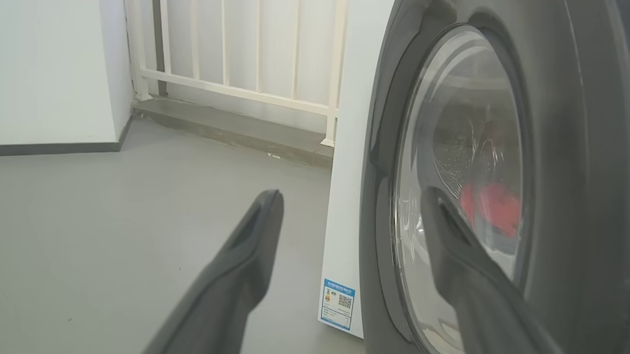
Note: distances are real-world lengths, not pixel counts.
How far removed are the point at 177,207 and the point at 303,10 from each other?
0.965 m

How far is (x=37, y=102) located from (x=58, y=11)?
38.8 centimetres

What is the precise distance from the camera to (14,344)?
72.7cm

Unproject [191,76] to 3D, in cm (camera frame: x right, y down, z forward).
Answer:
(-66.3, -54.5, 196.3)

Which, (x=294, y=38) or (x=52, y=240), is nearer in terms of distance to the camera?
(x=52, y=240)

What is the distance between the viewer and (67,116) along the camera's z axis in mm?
1594

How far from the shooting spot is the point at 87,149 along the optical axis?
1.667 meters

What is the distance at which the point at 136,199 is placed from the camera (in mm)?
1300

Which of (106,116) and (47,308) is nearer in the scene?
(47,308)

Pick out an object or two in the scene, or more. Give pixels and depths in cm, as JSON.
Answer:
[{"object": "blue label", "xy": [337, 304], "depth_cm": 74.5}]

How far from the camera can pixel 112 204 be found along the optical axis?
49.71 inches

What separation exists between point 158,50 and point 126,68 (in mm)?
195

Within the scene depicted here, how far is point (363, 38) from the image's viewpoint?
1.743 feet

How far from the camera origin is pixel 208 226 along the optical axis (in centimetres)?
116.3

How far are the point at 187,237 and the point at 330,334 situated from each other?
0.547m

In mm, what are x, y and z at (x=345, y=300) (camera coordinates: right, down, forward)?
(65, 254, 729)

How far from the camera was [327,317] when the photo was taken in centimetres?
77.0

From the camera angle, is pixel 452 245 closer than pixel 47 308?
Yes
